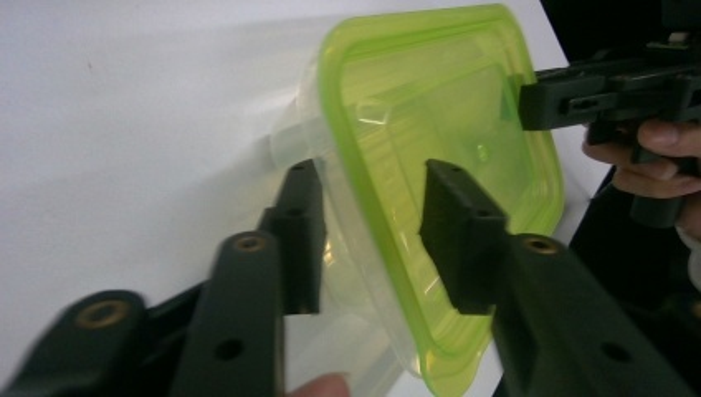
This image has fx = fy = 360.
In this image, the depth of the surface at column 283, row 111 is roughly 15.2 centimetres.
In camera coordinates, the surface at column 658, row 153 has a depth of 17.4 centimetres.
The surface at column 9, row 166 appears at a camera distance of 9.2 centimetres.
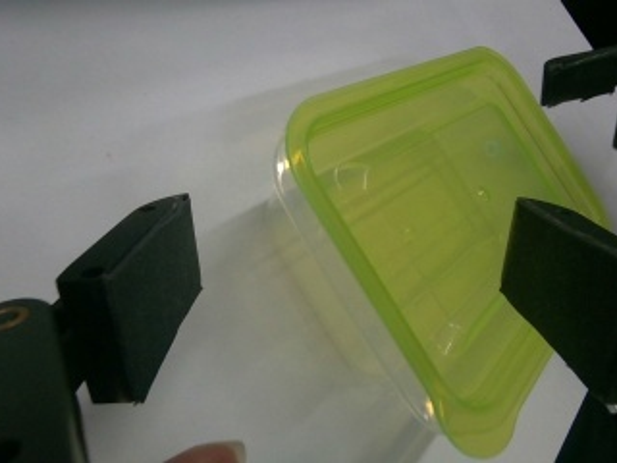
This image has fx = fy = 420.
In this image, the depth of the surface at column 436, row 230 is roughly 20.0 centimetres.
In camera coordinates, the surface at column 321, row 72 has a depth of 20.9 centimetres.
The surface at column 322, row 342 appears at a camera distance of 15.6 centimetres.
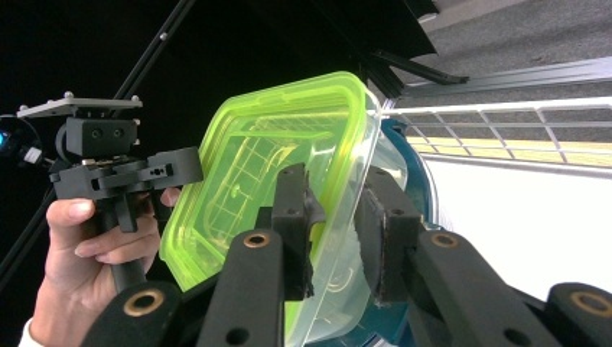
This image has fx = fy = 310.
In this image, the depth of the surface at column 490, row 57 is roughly 133.0 centimetres.
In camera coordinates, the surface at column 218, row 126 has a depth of 21.0 centimetres.
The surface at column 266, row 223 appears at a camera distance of 9.0 centimetres.
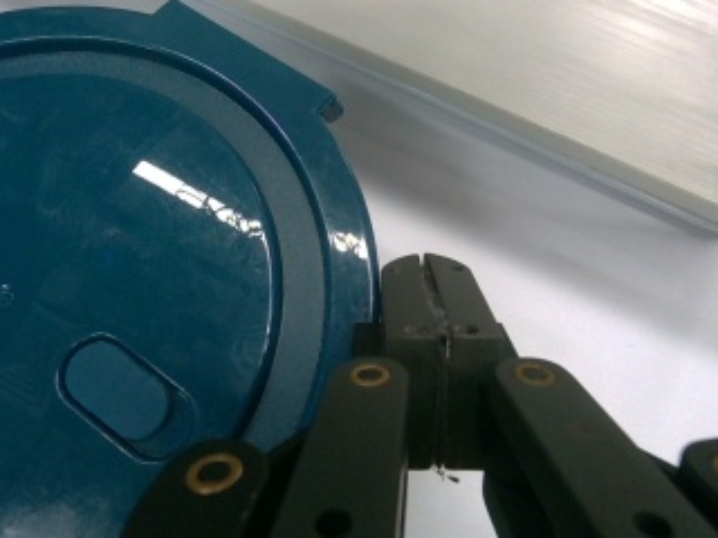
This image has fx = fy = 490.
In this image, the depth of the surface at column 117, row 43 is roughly 10.0 centimetres.
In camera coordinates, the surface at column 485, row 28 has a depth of 18.3 centimetres.
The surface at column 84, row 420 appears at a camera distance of 8.9 centimetres.
